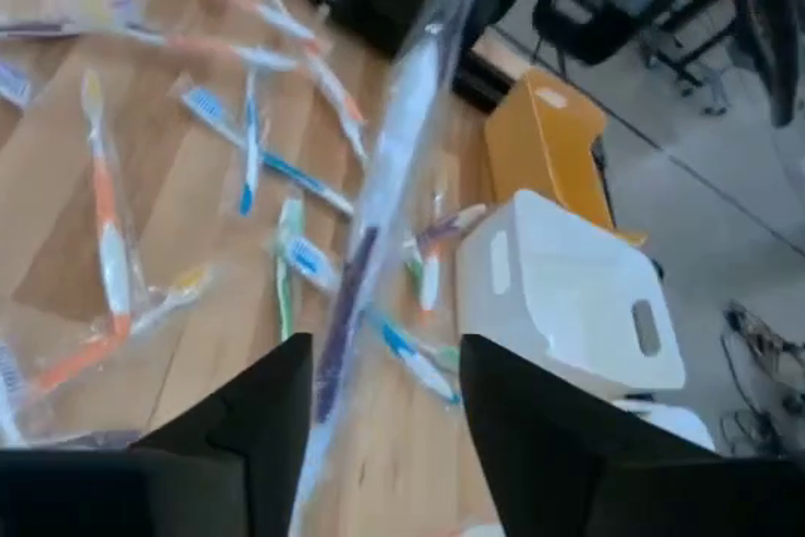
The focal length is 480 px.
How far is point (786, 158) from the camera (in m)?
4.271
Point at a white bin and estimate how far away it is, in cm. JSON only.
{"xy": [555, 281], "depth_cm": 50.7}
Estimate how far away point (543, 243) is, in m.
0.466
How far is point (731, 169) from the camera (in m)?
3.888
